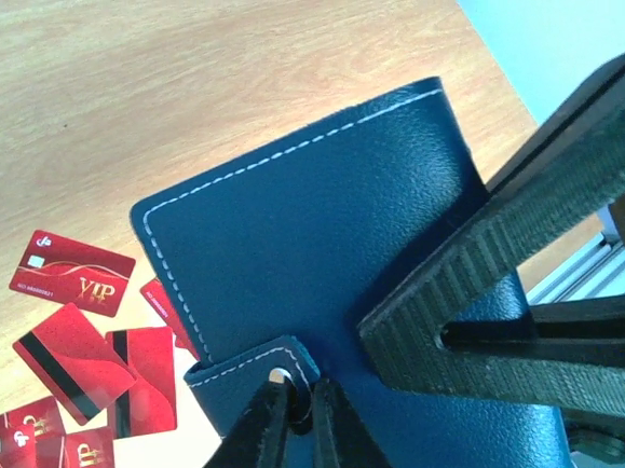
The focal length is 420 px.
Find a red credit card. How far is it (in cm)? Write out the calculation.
Location: (60, 269)
Edges: (21, 258), (124, 290)
Span in the image = √((124 − 21)² + (290 − 258)²) = 108 px
Actual span ≈ 8.5 cm
Distance = focal length × actual span / span in the image = 420 × 8.5 / 108 = 33.1 cm
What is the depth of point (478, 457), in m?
0.086
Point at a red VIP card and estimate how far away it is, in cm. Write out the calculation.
Location: (64, 349)
Edges: (42, 323), (110, 403)
Span in the image = √((110 − 42)² + (403 − 323)²) = 105 px
Actual span ≈ 8.4 cm
Distance = focal length × actual span / span in the image = 420 × 8.4 / 105 = 33.6 cm
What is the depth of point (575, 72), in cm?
52.3
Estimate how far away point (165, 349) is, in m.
0.359
